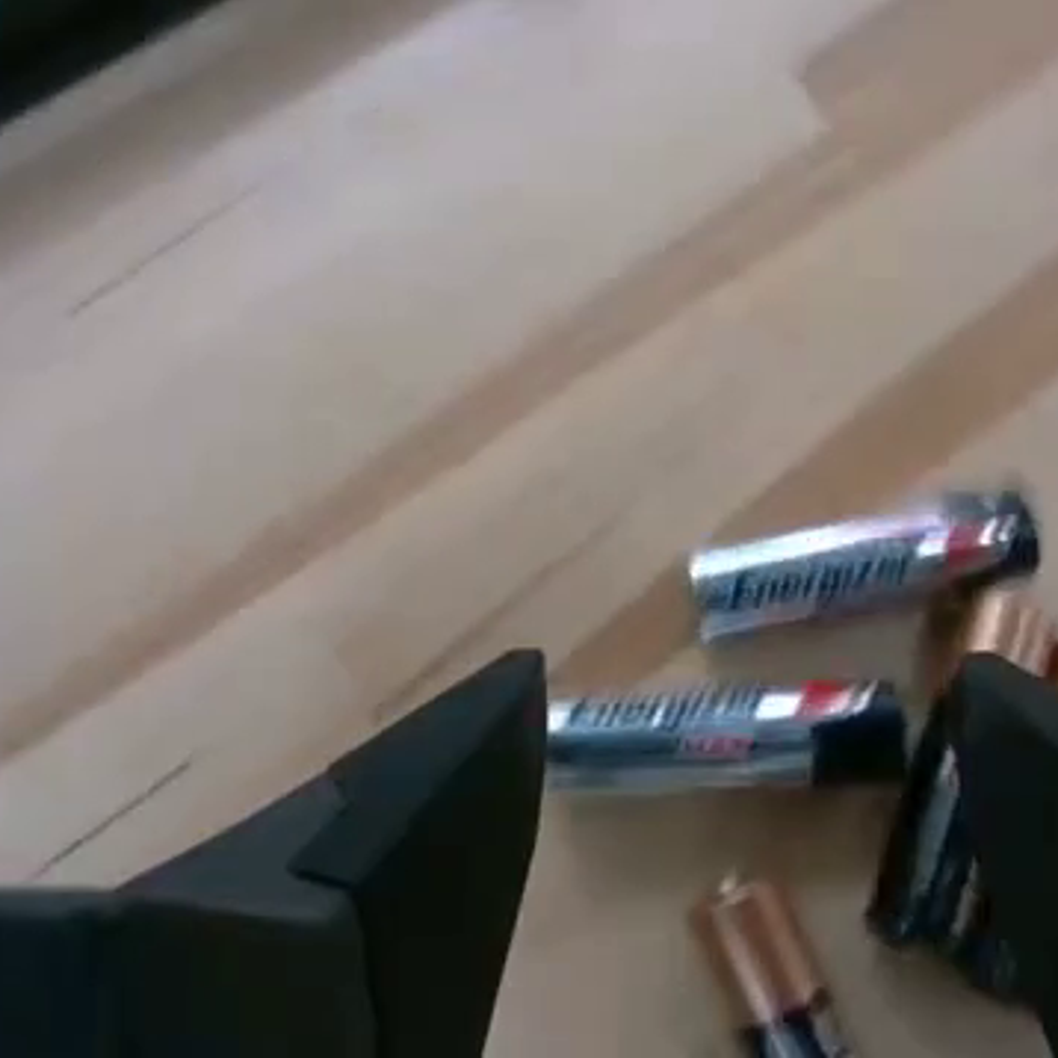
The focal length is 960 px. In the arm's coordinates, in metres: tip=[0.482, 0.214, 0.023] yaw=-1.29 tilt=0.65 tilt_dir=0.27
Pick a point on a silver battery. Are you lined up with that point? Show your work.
Silver battery: pixel (719, 731)
Where the gripper would land if it went straight down: (747, 718)
Gap right in the image ≈ -0.004 m
Gap up in the image ≈ -0.002 m
Image right, in the arm's axes = (cos(yaw), sin(yaw)) = (cos(-1.29), sin(-1.29)) = (0.277, -0.961)
Image up, in the arm's axes = (-sin(yaw), cos(yaw)) = (0.961, 0.277)
Move = gap right · image right + gap up · image up = -0.004 · (0.277, -0.961) + (-0.002) · (0.961, 0.277) = (-0.003, 0.003) m
New position = tip + move = (0.482, 0.214) + (-0.003, 0.003) = (0.479, 0.217) m
Length of the move = √((-0.003)² + 0.003²) = 0.004 m
Lined up (within 0.02 m)? 0.004 < 0.02, so yes
